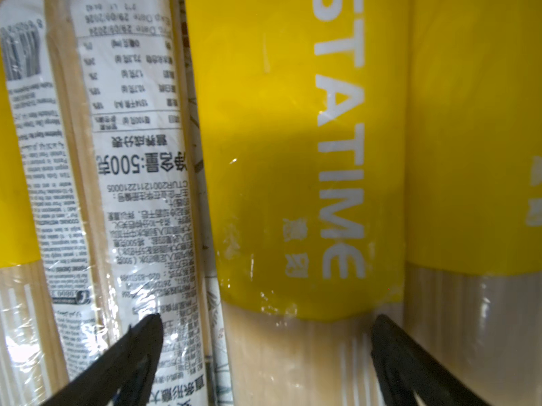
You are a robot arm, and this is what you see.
What's the range from the camera to the spot at 472,185? Measure in millimeters.
85 millimeters
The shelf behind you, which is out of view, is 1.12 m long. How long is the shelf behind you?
The shelf behind me is 1.12 m long.
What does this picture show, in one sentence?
It is a close-up of long, clear and yellow plastic packets of what looks like dried pasta or noodles, with two dark gripper tips at the bottom.
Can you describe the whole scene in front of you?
Several long packets of what looks like dried pasta or noodles lie side by side, filling the view. Some show a bright yellow wrapper with clear plastic below, and one is turned to show a white label covered in small print. Two dark gripper fingertips are visible at the bottom edge.
Need the farther of the yellow bag at 291,176 and the spot at 167,240 from the camera.
the spot at 167,240
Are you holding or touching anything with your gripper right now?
Nothing is visibly held between my open fingers, though I can't tell whether they're touching the packets beneath them.
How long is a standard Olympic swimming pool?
A standard Olympic swimming pool is 50 metres long.
